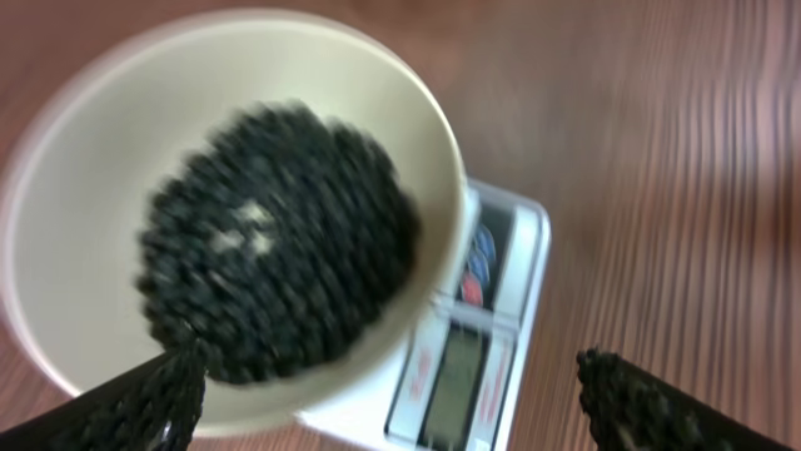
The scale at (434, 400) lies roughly 12.3 centimetres from the fingertips.
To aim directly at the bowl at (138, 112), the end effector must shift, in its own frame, up.
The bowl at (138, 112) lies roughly 17.2 centimetres from the fingertips.
